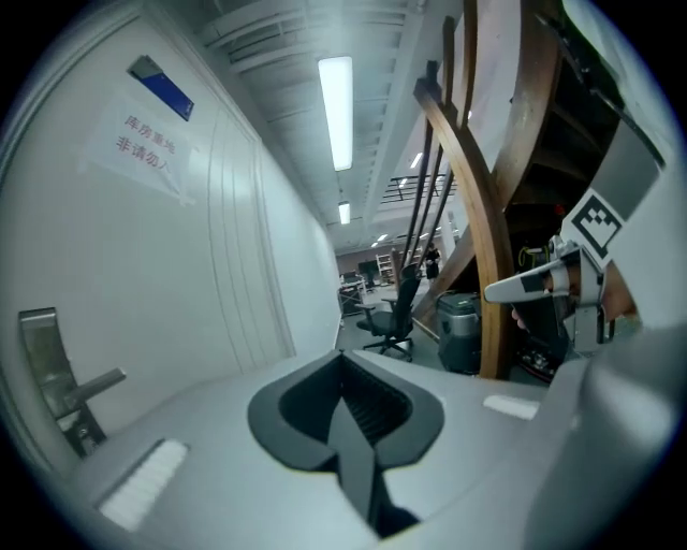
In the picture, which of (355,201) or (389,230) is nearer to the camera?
(355,201)

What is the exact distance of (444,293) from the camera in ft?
4.01

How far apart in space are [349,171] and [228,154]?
1.75 m

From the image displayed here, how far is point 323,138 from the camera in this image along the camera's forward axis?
127.7 centimetres

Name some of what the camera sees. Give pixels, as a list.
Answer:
- handle [98, 385]

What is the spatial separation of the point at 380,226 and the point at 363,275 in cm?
107.1

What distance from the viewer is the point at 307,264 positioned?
4.738ft

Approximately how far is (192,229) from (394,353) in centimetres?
184.1

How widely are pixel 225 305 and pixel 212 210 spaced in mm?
314

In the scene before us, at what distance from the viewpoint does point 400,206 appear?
2998mm

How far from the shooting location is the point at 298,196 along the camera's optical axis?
1.60 metres

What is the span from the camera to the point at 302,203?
1690mm

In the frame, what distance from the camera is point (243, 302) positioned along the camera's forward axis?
20.43 inches

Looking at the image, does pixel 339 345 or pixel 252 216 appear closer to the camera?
pixel 252 216

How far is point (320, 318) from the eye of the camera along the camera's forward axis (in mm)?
1506

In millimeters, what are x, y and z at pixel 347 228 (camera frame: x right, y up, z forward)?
(177, 968, 3187)

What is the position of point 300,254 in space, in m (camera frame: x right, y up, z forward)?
(-0.312, 0.178, 1.282)

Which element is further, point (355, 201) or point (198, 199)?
point (355, 201)
